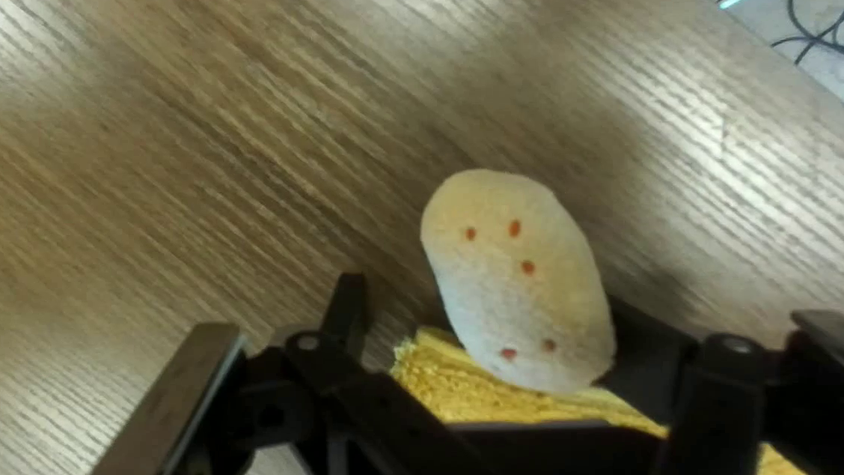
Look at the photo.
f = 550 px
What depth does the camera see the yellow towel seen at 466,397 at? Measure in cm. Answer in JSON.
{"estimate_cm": 15.2}
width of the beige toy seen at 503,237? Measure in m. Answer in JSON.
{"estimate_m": 0.038}
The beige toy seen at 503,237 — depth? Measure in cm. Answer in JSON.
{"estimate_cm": 12.8}
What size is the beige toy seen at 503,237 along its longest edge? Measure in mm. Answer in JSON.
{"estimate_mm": 57}
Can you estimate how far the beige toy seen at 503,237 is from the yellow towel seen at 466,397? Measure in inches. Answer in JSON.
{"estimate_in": 2.0}
